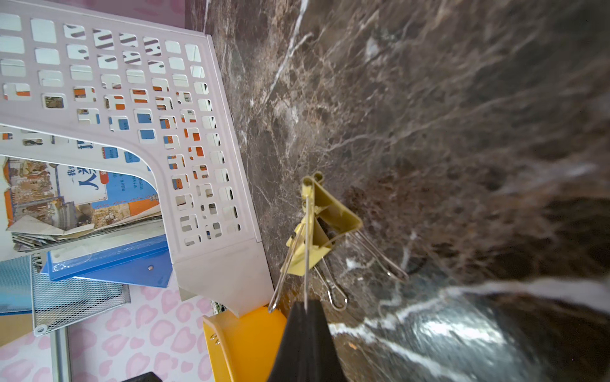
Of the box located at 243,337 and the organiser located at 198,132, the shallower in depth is the box.
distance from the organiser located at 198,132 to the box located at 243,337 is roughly twenty centimetres
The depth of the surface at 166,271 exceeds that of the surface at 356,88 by twenty-seven centimetres.
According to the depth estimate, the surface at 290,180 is seventeen centimetres from the camera.
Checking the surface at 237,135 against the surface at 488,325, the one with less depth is the surface at 488,325.
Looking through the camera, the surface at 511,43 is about six centimetres away.
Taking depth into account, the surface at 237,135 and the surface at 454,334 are twenty-five centimetres apart.
